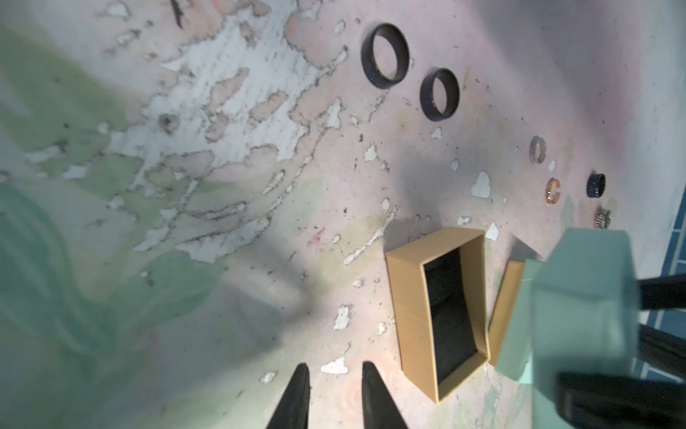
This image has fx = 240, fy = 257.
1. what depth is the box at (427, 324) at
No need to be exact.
Roughly 11 centimeters
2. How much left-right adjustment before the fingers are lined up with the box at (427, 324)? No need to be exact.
Right by 4 centimeters
